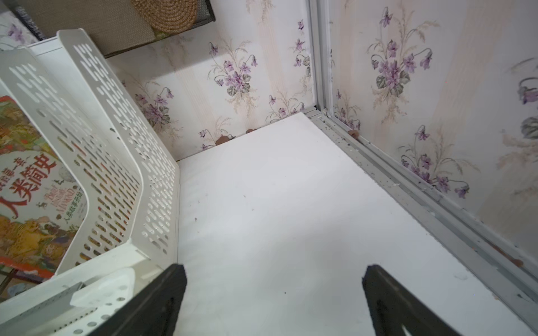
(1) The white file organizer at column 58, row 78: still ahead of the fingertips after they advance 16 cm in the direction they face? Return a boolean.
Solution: True
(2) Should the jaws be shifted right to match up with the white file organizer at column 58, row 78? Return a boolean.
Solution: False
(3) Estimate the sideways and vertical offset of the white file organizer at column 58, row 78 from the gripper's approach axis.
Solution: Left 34.3 cm and up 7.1 cm
